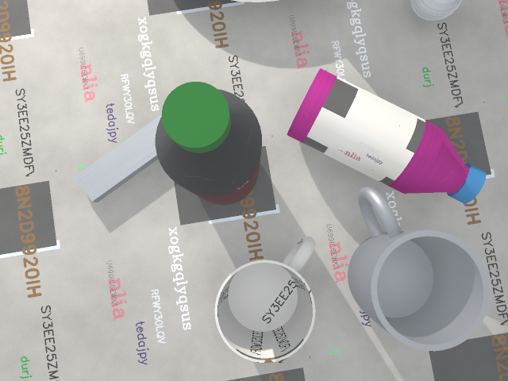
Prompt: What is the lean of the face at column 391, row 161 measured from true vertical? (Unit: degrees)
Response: ~52 deg.

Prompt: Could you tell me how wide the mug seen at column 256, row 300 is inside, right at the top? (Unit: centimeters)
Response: ~6.7 cm.

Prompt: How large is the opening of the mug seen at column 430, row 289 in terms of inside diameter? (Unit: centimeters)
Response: ~7.2 cm.

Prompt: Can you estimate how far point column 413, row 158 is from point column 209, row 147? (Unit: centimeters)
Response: ~18.4 cm.

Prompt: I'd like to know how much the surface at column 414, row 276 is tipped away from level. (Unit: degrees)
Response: ~0 deg.

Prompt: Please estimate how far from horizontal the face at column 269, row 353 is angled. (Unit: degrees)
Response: ~87 deg.

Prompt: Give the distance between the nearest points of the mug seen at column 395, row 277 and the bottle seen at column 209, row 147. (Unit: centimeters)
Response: ~8.0 cm.

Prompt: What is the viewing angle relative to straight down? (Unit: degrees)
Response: ~5 deg.

